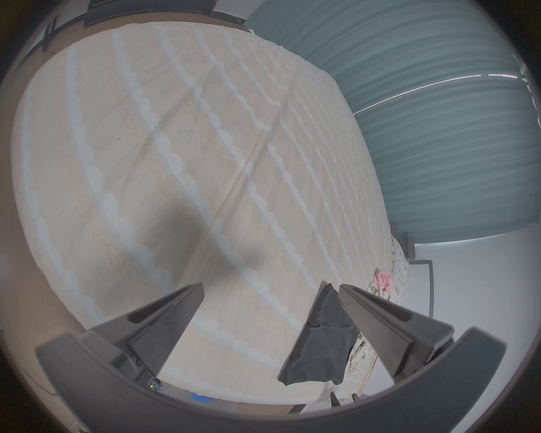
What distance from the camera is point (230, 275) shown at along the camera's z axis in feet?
0.521

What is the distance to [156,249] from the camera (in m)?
0.112

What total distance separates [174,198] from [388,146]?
165.7 centimetres

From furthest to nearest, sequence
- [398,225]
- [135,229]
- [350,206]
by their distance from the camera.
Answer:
[398,225] > [350,206] > [135,229]

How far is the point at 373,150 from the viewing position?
1.172 m

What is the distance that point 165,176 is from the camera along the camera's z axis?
0.407 ft

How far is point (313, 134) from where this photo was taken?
0.332 meters

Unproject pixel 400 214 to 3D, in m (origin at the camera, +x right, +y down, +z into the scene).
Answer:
(1.534, -0.018, 1.356)

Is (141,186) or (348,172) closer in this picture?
(141,186)

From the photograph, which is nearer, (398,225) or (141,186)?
(141,186)

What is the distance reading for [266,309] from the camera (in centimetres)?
18.4

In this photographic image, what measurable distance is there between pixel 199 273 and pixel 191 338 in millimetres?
74

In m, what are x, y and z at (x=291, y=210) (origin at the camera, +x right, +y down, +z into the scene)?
(0.037, -0.009, 0.240)

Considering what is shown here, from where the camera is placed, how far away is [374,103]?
90.4 centimetres

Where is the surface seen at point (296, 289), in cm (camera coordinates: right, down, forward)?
(4.5, 12.1, 22.7)

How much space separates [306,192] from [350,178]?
313 mm

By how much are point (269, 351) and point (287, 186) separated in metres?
0.266

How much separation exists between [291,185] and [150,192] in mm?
202

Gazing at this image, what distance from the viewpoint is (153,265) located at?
0.355 ft

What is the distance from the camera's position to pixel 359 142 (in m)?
0.749

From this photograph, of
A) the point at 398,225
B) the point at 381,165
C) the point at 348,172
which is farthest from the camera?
the point at 398,225

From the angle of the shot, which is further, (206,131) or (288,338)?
(288,338)

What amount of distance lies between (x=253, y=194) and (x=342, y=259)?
0.300 m
